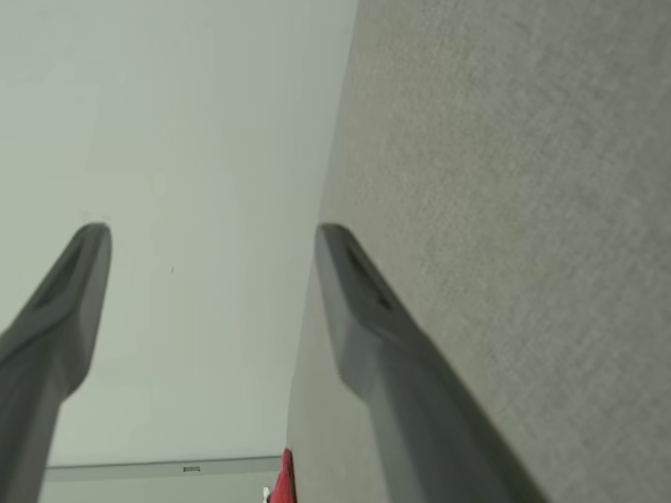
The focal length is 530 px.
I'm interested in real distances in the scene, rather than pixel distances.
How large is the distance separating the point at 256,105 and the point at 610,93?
52.1 centimetres

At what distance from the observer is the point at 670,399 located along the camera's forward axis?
164 millimetres

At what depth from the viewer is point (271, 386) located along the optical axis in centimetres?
105.7

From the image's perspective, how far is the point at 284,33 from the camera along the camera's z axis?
588 mm

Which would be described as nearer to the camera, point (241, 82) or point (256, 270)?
point (241, 82)

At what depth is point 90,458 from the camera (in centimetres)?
110.6

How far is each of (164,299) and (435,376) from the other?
804 mm

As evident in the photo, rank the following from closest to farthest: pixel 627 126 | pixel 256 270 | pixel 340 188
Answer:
pixel 627 126 → pixel 340 188 → pixel 256 270

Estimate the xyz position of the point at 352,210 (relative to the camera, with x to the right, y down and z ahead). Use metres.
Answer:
(0.011, -0.030, 0.380)

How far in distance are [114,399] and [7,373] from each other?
102.9 centimetres

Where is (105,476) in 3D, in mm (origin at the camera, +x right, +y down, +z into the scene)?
(-519, 522, 1139)

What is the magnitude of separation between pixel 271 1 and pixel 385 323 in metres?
0.56

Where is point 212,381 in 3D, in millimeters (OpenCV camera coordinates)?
(-238, 254, 1006)

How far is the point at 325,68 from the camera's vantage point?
2.071 ft

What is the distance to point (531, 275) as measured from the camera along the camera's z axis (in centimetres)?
20.7

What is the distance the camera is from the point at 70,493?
3.598 ft

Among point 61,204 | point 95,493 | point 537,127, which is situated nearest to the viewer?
point 537,127

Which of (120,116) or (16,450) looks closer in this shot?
(16,450)

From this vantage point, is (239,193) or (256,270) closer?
(239,193)

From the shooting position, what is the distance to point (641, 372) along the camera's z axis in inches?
6.74

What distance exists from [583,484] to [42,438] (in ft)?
0.60

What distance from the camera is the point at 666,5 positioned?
15.0 centimetres
